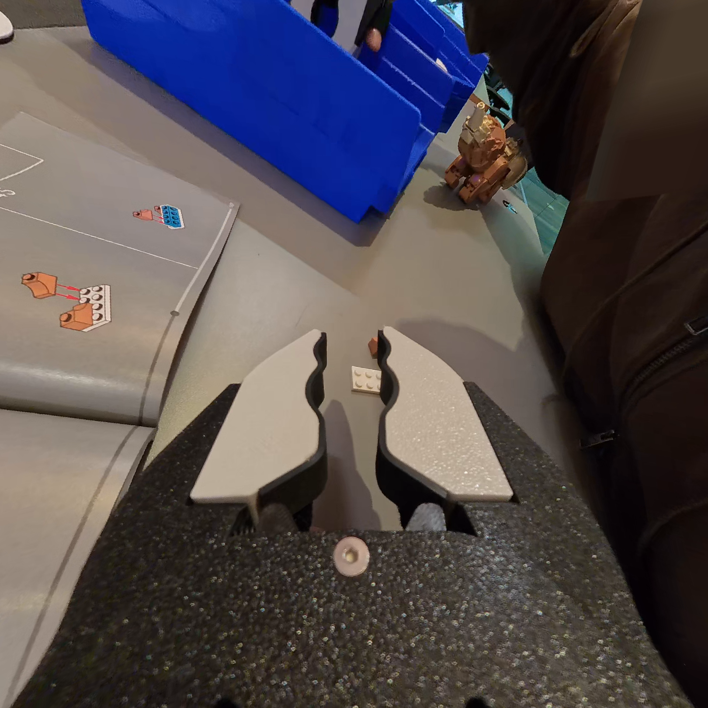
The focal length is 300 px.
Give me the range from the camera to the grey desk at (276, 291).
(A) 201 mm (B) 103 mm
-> A
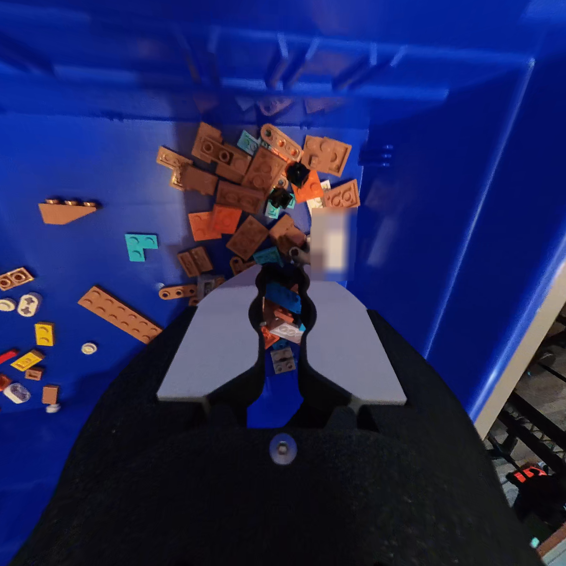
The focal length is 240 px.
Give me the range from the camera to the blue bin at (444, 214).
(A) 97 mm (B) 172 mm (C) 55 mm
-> A
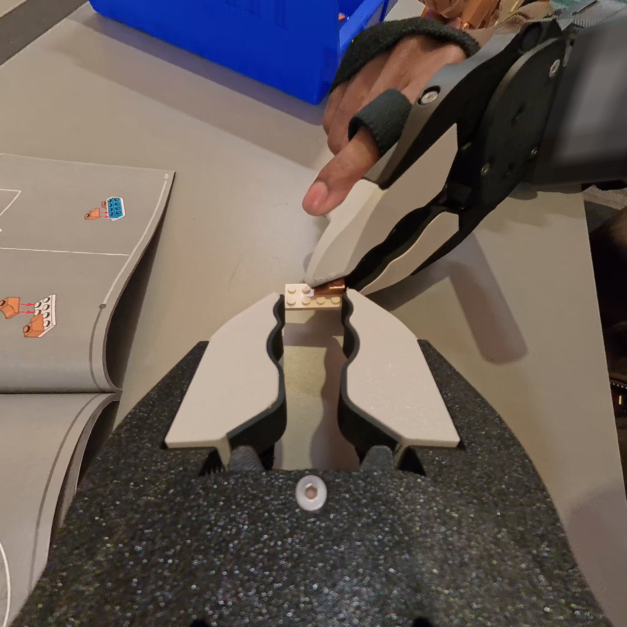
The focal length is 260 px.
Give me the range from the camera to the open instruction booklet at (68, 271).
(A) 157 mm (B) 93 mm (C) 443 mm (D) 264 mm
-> A
